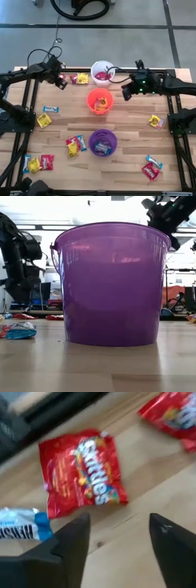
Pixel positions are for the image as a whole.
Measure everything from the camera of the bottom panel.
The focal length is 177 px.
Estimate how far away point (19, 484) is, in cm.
16.5
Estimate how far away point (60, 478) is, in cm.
15.3
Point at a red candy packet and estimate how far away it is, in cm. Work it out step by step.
Location: (81, 471)
Edge pixels: (43, 479), (119, 464)
Span in the image = sqrt((119 - 43)**2 + (479 - 464)**2) = 77 px
Actual span ~ 6.8 cm
Distance from the camera = focal length * actual span / span in the image = 177 * 6.8 / 77 = 15.6 cm
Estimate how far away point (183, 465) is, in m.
0.155
